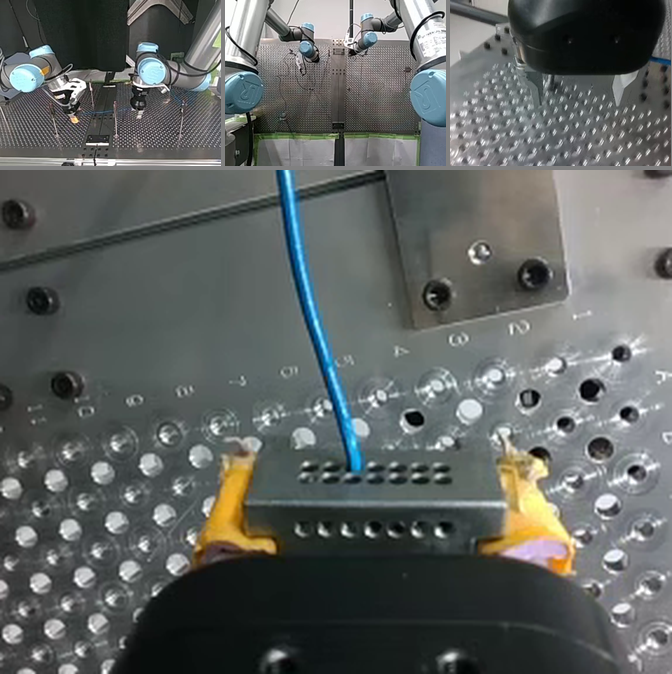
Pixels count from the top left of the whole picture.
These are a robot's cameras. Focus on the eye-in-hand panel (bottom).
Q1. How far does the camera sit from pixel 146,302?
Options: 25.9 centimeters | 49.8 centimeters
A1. 25.9 centimeters

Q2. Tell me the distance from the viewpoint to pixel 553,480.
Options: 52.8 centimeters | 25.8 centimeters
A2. 25.8 centimeters

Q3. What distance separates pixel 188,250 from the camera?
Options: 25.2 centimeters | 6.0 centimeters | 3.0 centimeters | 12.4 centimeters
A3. 25.2 centimeters

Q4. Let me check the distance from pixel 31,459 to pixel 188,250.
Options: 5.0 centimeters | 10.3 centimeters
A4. 10.3 centimeters

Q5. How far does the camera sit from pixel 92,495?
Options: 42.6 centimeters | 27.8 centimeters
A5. 27.8 centimeters

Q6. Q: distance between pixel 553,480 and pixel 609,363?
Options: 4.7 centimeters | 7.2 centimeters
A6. 4.7 centimeters

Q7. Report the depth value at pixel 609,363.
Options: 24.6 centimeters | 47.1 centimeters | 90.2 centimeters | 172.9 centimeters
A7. 24.6 centimeters

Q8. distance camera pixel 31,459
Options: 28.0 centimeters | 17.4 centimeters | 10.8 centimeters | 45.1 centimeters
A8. 28.0 centimeters

